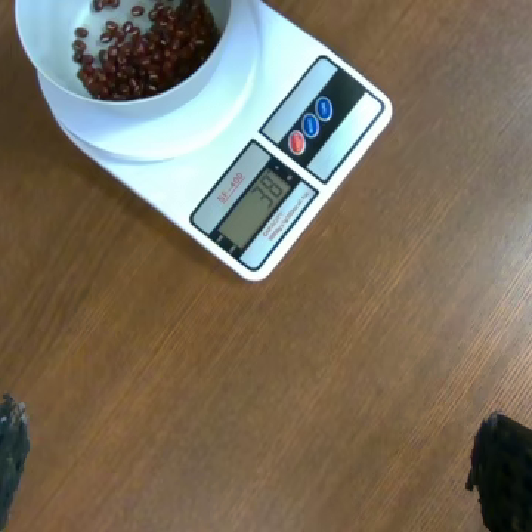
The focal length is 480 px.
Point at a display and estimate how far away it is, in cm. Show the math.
Pixel: (259, 204)
Opposite edges: (229, 240), (279, 178)
Size in the image = sqrt((279 - 229)^2 + (240 - 178)^2) = 80 px
True size ≈ 5.2 cm
Distance = focal length * true size / size in the image = 480 * 5.2 / 80 = 31.2 cm
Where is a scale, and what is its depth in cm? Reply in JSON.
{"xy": [238, 161], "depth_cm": 31.1}
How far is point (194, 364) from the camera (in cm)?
32.0
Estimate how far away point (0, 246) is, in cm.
33.7
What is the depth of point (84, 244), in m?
0.33
